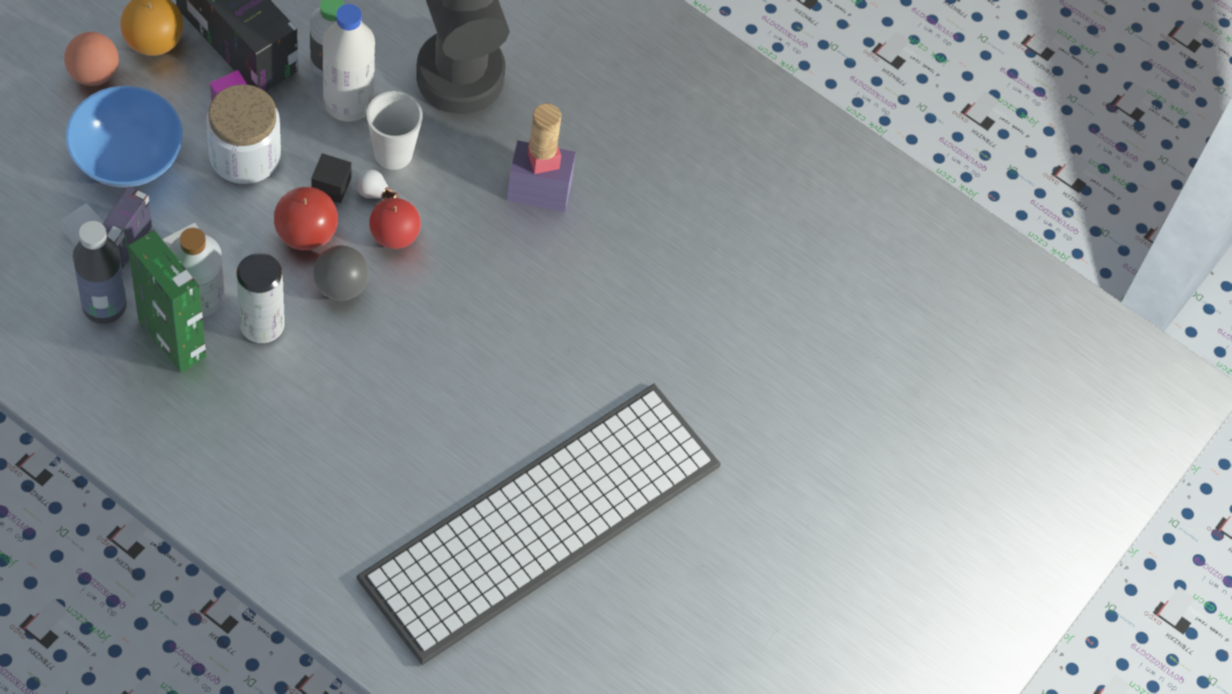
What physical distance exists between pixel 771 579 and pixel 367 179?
2.296ft

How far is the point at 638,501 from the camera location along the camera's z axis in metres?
3.128

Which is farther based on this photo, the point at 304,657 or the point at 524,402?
the point at 304,657

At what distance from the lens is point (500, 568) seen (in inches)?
120.99

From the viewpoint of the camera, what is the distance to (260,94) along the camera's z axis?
3.242 m

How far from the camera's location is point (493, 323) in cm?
324.0

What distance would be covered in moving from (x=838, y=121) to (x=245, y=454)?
2.888 feet

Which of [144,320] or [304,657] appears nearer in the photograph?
[144,320]

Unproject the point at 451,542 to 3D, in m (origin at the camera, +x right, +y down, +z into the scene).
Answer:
(-0.191, 0.225, 3.083)

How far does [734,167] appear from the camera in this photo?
337.4cm

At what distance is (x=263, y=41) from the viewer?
3283mm

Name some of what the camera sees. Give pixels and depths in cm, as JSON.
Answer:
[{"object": "box", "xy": [128, 221], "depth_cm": 317.5}, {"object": "ball", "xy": [341, 272], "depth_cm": 318.1}]

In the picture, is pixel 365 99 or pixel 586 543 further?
pixel 365 99

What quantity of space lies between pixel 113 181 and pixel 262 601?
1.841 feet

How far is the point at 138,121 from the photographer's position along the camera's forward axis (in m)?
3.314

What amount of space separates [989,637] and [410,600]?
26.54 inches

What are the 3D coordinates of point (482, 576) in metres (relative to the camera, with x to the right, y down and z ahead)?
(-0.153, 0.263, 3.067)

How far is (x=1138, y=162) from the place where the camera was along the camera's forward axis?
4561mm
